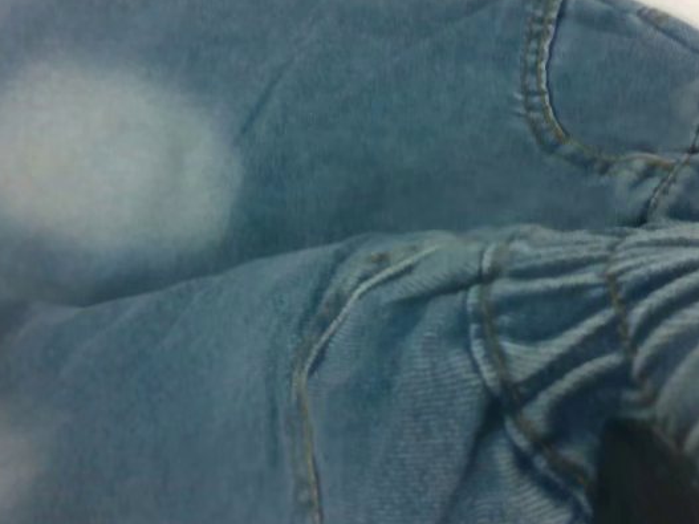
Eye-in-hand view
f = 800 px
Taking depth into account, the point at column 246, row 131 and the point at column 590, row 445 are 0.244 metres apart.
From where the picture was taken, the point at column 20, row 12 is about 0.418 metres away.
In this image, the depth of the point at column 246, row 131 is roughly 0.350 metres.
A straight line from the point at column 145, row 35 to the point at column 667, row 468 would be 0.345 metres long.
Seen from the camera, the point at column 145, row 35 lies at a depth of 0.391 metres.
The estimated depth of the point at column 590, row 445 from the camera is 0.140 metres.
